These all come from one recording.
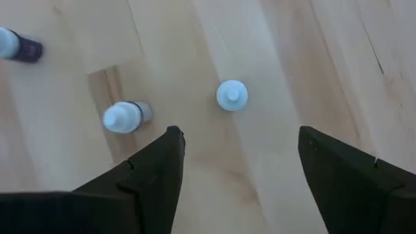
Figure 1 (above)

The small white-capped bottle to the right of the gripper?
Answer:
nope
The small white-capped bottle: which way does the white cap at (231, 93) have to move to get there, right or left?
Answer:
left
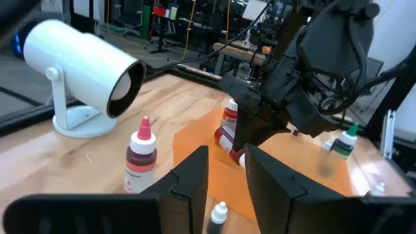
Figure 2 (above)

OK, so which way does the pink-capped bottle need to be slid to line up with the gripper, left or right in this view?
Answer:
right
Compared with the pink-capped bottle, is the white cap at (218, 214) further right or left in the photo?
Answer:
right
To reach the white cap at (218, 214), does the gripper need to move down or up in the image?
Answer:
down
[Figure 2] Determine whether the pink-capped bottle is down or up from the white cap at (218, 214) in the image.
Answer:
up
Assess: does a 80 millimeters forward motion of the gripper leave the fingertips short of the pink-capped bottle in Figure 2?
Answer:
yep
